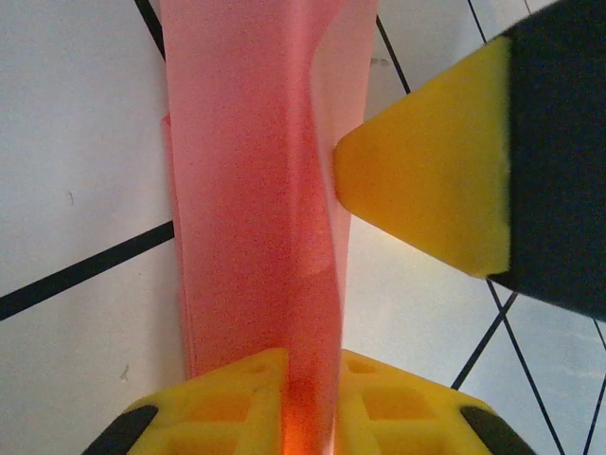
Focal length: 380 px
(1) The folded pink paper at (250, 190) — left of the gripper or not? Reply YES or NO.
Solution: YES.
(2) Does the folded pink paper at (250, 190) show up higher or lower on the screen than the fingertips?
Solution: Higher.
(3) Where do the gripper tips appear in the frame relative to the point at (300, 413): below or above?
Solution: Above.
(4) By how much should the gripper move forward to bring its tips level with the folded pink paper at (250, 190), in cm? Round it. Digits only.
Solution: 2
